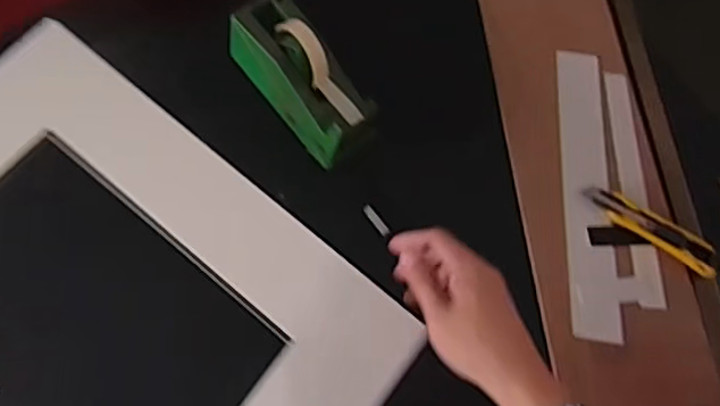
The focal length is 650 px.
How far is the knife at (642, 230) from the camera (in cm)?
75.7
